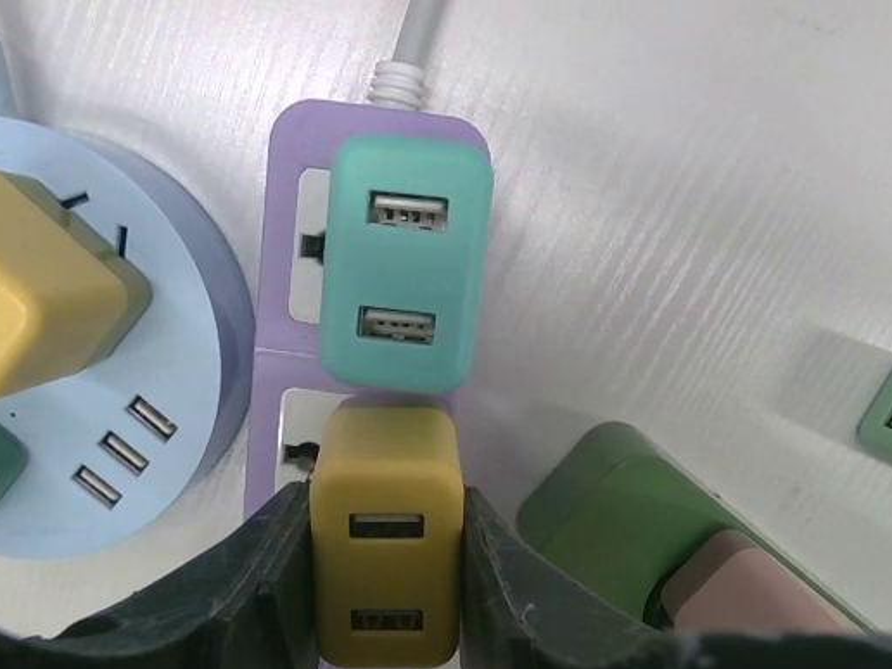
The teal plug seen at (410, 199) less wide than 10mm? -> nope
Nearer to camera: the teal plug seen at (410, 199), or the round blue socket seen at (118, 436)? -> the teal plug
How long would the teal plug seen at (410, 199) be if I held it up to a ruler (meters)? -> 0.039m
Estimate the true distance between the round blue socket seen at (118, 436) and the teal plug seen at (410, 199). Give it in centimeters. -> 10.4cm
